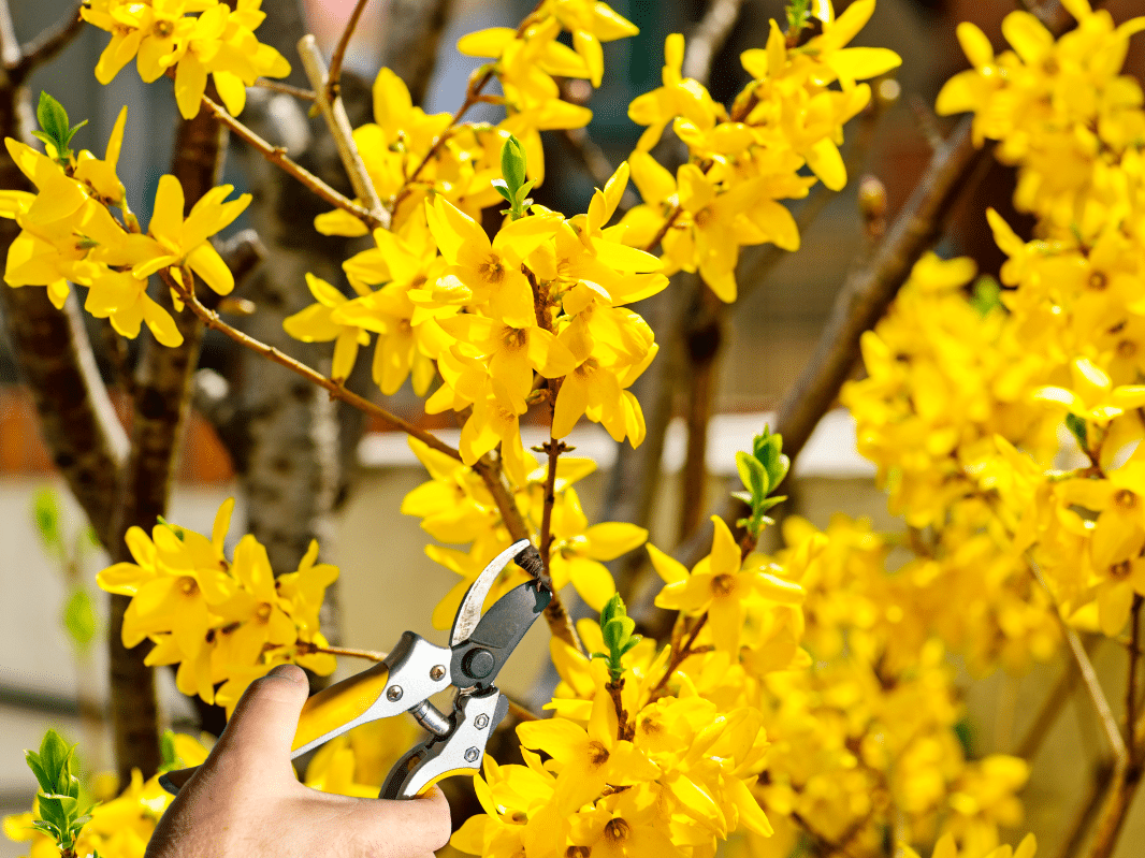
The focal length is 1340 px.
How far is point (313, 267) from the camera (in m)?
0.866
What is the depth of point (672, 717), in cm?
49.6
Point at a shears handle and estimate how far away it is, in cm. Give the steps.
Pixel: (362, 697)
Opposite edges: (169, 793), (450, 656)
Size in pixels = sqrt((450 - 169)^2 + (793 - 656)^2) = 313 px
Real size ≈ 11.7 cm
Depth = focal length * real size / size in pixels = 1340 * 11.7 / 313 = 50.1 cm
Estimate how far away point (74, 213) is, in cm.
50.6
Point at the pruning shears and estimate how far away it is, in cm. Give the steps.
Pixel: (430, 679)
Opposite edges: (171, 791), (549, 594)
Size in pixels = sqrt((549 - 171)^2 + (791 - 594)^2) = 426 px
Real size ≈ 16.3 cm
Depth = focal length * real size / size in pixels = 1340 * 16.3 / 426 = 51.3 cm
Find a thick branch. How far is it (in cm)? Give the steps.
Pixel: (155, 464)
Opposite edges: (119, 768), (201, 114)
Size in pixels = sqrt((201 - 119)^2 + (768 - 114)^2) = 659 px
Real size ≈ 35.3 cm
Depth = focal length * real size / size in pixels = 1340 * 35.3 / 659 = 71.8 cm
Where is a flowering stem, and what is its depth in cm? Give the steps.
Pixel: (302, 367)
Opposite edges: (160, 272), (482, 476)
Size in pixels = sqrt((482 - 160)^2 + (476 - 272)^2) = 381 px
Real size ≈ 15.2 cm
Depth = focal length * real size / size in pixels = 1340 * 15.2 / 381 = 53.5 cm
